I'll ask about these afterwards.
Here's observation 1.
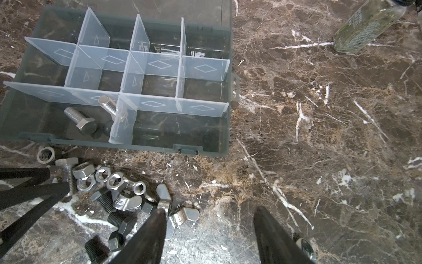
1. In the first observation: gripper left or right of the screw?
right
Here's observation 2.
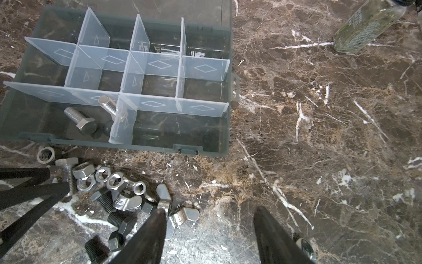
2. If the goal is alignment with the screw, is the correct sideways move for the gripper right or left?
left
